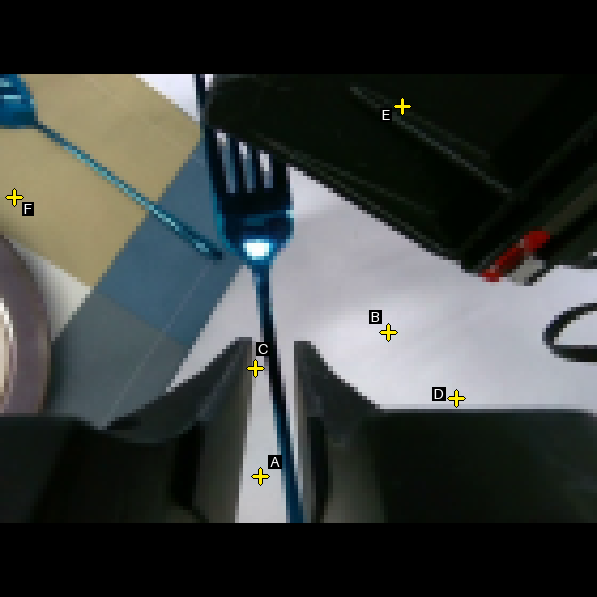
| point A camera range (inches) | 12.4 |
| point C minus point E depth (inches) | 8.5 |
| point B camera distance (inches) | 14.4 |
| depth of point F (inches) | 10.4 |
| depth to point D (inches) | 15.4 |
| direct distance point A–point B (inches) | 6.4 |
